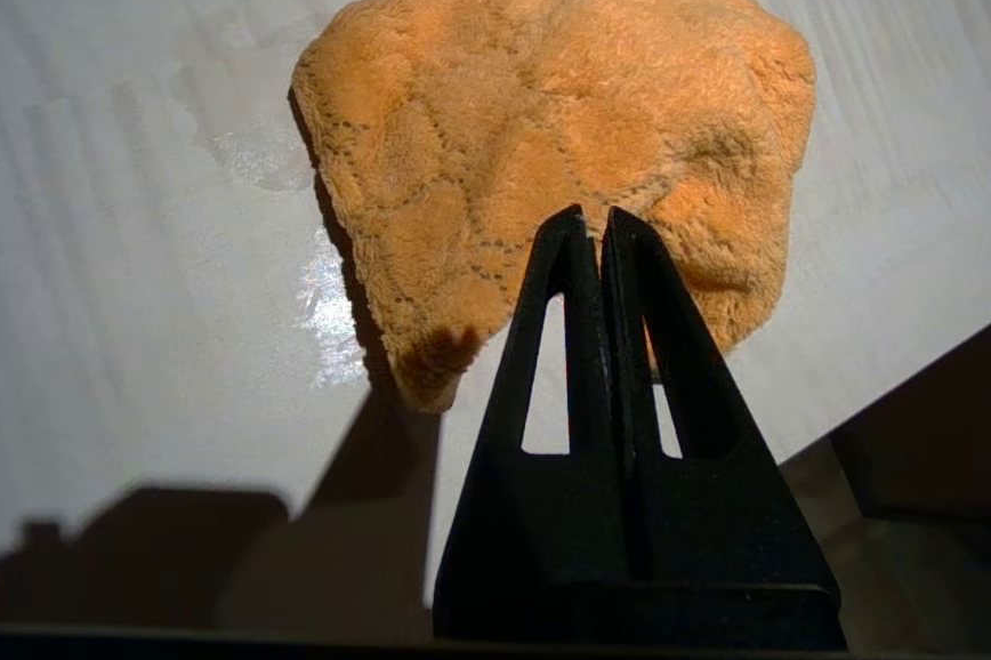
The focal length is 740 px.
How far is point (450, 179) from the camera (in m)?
0.202
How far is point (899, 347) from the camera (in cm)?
30.4
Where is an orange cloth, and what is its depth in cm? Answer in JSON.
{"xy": [563, 72], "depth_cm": 19.8}
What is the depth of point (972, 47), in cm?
36.4
